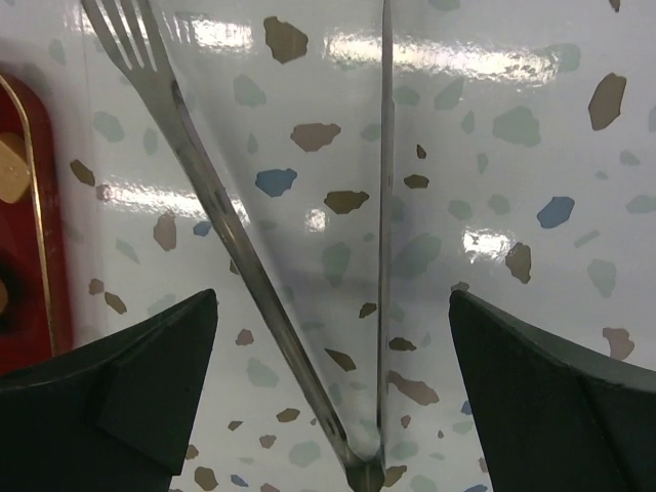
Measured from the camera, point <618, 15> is 15 centimetres away.
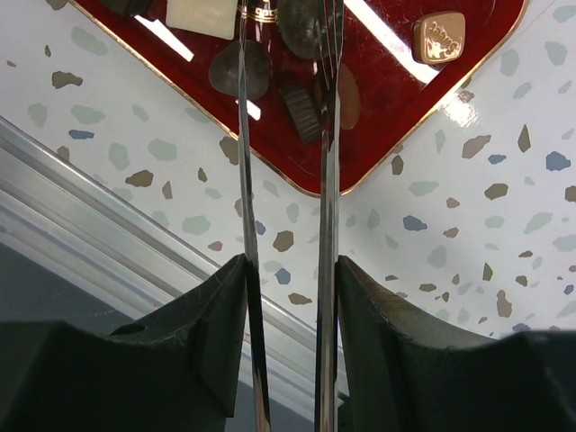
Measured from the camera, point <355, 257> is 27 centimetres away.
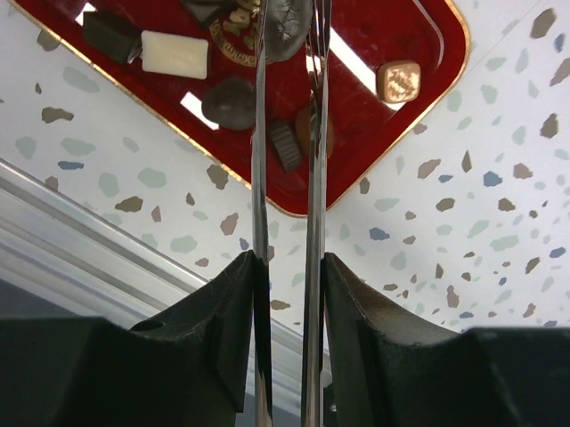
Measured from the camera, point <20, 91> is 21 centimetres away.
